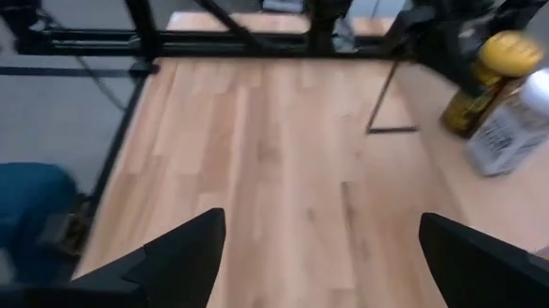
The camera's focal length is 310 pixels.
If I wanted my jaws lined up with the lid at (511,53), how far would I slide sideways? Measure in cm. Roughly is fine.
right by 20cm
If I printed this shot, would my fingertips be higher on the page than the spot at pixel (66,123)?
no
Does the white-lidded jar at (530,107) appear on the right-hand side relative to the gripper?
yes
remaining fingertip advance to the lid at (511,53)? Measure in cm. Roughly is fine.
23cm
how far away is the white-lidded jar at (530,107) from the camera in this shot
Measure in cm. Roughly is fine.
27cm
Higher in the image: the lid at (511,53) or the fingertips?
the lid at (511,53)
